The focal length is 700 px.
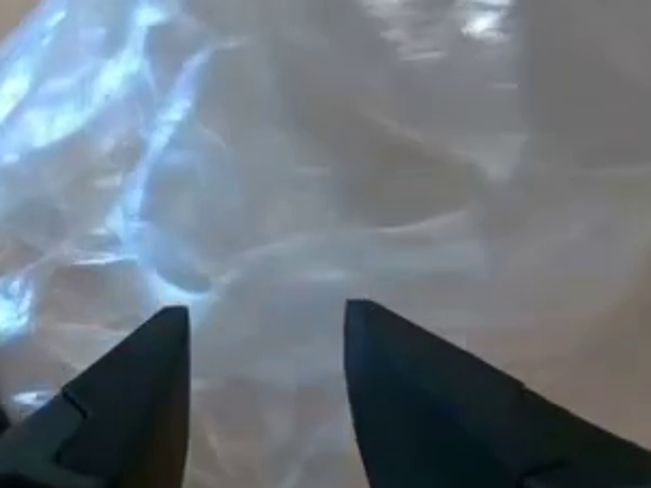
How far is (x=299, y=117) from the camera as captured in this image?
203 mm

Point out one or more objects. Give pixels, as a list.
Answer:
- clear plastic wrapper (366, 99)

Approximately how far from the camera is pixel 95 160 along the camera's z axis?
21.7cm

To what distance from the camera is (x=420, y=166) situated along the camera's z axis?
0.200 m

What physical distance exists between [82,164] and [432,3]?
11.7cm

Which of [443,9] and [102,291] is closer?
[443,9]

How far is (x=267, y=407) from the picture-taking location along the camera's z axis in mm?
225

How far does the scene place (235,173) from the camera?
209mm

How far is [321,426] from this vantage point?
22.3 centimetres

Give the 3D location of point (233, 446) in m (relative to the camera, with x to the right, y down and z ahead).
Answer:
(-0.031, 0.067, 0.231)

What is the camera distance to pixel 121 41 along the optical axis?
0.683 feet

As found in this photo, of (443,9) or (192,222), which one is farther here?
(192,222)

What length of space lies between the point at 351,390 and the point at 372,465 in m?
0.012

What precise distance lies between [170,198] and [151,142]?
0.019 meters

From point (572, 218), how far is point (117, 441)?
6.23 inches

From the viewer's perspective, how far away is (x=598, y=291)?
19.8cm

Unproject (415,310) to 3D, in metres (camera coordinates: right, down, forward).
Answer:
(0.025, 0.019, 0.209)

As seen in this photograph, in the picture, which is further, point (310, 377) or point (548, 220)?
point (310, 377)
